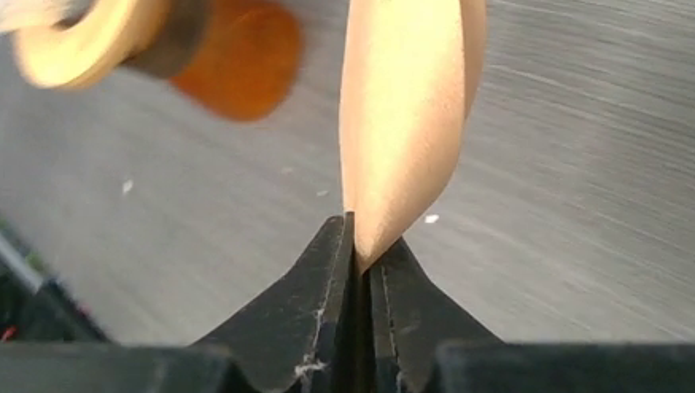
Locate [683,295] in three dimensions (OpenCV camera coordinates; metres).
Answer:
(0.148, 0.043, 0.300)

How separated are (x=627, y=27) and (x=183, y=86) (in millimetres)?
264

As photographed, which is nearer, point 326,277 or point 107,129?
point 326,277

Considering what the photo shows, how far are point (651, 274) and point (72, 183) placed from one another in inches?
18.81

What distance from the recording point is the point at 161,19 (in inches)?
15.08

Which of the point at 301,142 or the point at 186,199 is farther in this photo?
the point at 186,199

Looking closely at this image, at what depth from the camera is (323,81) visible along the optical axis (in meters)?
0.446

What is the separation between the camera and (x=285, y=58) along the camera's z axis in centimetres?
45.6

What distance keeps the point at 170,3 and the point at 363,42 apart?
0.299 meters

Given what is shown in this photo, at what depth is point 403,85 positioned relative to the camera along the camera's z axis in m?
0.110

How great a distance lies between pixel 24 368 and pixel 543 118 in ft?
1.122

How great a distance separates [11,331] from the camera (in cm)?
58.8

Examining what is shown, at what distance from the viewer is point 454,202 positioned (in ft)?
1.231

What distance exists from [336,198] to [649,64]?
0.194 metres

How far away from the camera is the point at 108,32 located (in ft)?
1.157

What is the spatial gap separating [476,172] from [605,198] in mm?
71

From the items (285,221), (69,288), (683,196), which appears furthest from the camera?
(69,288)

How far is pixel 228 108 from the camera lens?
1.523ft

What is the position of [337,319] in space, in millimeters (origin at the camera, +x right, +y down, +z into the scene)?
(-1, 16, 90)

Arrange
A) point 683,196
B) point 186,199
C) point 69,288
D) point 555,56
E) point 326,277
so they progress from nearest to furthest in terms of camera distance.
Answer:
point 326,277
point 683,196
point 555,56
point 186,199
point 69,288

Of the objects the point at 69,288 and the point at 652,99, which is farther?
the point at 69,288

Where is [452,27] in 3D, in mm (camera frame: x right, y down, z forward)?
(16, -26, 106)

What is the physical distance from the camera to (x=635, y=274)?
313 millimetres
